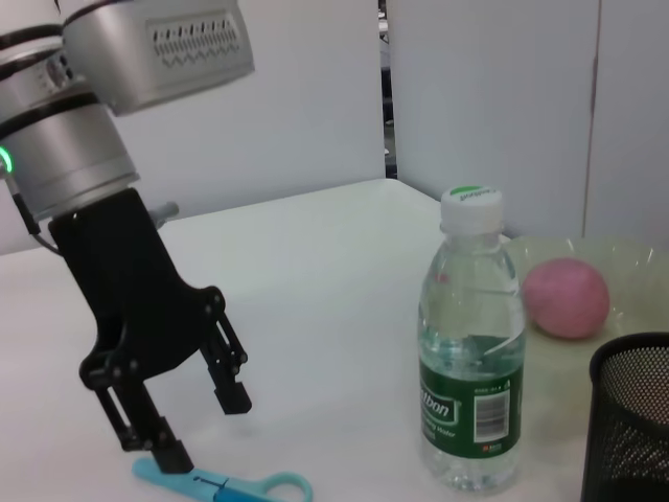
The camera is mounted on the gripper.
**Farther one, pixel (x=199, y=406) or pixel (x=210, y=116)?**
Pixel (x=210, y=116).

**how far apart pixel (x=531, y=301) and pixel (x=562, y=164)
Report lengths in cm.**
Approximately 17.9 centimetres.

**dist pixel (x=199, y=406) to pixel (x=210, y=116) (cm)?**
Approximately 48.3 centimetres.

**What's the distance to pixel (x=636, y=73) from the camera position (cm)?**
Approximately 51.7 centimetres.

**By what amount is pixel (x=562, y=164) deeper than pixel (x=150, y=17) (cm)?**
Approximately 34.7 centimetres.

**What's the z-distance of pixel (x=531, y=301) from the camera (cm)?**
Approximately 51.2 centimetres.

**How far are pixel (x=540, y=240) and pixel (x=636, y=73) from each other (cm)?**
Approximately 15.6 centimetres.

**Work out how far pixel (x=540, y=240) is from the camera's viewpoint. Report lengths in cm.**
Approximately 57.1 centimetres.

